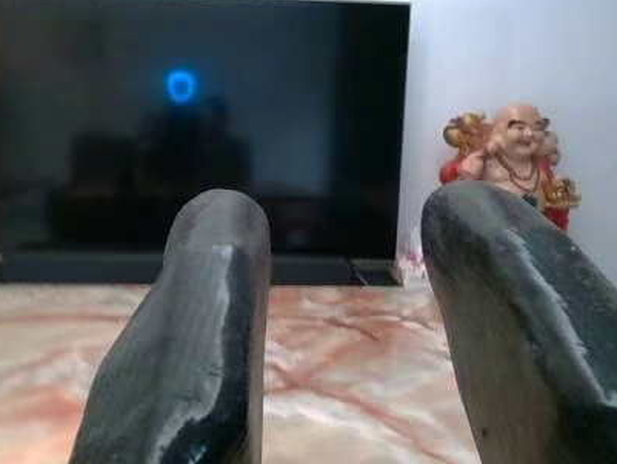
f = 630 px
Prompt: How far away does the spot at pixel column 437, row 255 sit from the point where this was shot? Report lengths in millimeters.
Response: 96

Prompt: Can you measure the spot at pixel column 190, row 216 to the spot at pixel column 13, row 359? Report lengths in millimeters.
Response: 591

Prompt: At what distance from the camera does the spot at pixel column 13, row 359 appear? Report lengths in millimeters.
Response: 599

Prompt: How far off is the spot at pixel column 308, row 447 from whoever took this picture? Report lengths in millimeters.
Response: 461

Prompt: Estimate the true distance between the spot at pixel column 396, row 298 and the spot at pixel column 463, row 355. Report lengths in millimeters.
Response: 786

